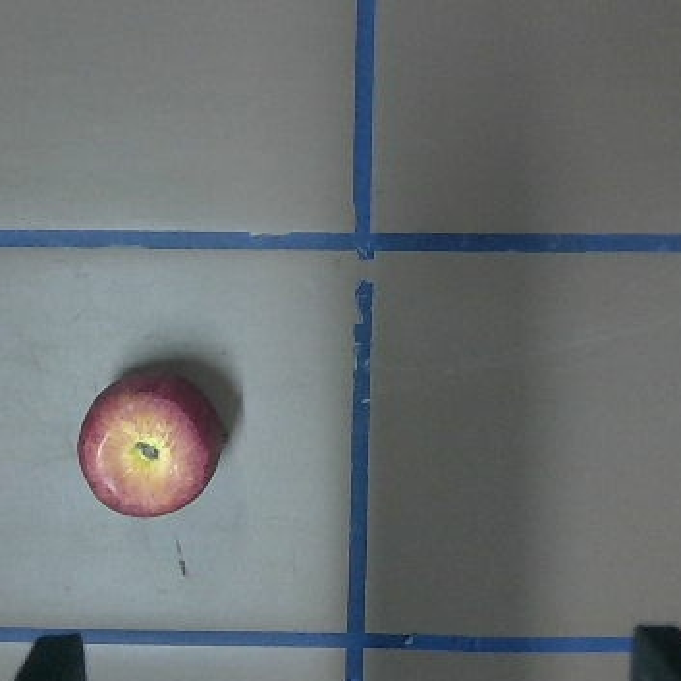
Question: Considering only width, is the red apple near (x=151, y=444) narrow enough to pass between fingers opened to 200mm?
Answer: Yes.

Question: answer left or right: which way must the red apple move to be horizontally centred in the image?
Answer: Right.

